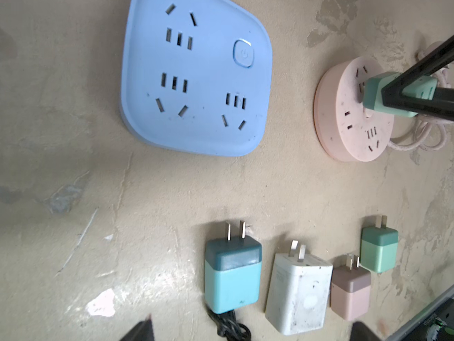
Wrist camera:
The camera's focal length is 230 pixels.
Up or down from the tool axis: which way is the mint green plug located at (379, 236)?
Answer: It's down in the gripper's frame.
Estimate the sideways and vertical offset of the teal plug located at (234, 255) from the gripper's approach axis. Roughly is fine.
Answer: It's 2 cm left and 4 cm down in the gripper's frame.
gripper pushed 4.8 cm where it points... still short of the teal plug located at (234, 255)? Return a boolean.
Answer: True
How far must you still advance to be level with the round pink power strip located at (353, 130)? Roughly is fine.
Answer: The round pink power strip is 16 cm ahead.
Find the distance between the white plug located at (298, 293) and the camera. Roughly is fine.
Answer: Around 20 cm.
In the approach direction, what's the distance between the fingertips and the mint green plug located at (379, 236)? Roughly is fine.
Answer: Something like 16 cm.
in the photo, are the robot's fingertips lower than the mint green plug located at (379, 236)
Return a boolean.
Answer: True.
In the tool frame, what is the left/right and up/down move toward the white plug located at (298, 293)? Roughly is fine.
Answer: Move 4 cm right and 9 cm down.
